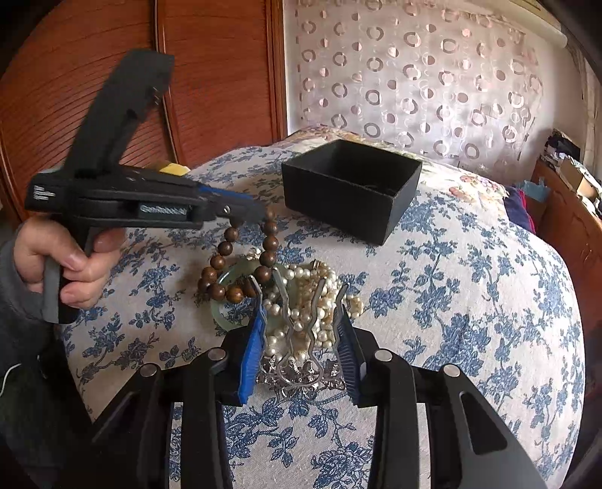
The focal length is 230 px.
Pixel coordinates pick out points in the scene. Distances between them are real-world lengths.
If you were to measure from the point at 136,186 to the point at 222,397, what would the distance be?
0.11 m

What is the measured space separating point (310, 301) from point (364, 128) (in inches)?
84.61

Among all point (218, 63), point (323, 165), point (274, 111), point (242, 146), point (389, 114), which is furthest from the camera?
point (389, 114)

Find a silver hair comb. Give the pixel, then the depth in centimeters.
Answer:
(301, 361), 13.2 centimeters

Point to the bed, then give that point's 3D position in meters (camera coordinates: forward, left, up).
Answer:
[489,276], at (0.181, -0.198, -0.024)

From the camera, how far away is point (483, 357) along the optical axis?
125 mm

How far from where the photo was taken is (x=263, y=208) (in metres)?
0.18

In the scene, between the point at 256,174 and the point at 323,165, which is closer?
the point at 323,165

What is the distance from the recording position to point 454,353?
0.436 ft

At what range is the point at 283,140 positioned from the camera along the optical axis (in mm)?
1246

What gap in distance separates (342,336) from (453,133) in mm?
2116

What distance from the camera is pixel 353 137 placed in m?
1.30

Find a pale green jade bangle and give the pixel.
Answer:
(233, 274)

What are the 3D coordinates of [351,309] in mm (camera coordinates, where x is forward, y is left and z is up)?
(168, -39, -42)

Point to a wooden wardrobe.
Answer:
[94, 75]

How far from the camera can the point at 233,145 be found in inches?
42.41

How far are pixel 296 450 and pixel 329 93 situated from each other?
2.33 metres

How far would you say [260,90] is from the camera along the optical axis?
1051 millimetres

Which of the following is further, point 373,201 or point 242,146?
point 242,146

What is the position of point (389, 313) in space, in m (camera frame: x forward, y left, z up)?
(0.166, -0.069, -0.046)

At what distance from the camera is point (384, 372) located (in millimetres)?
68
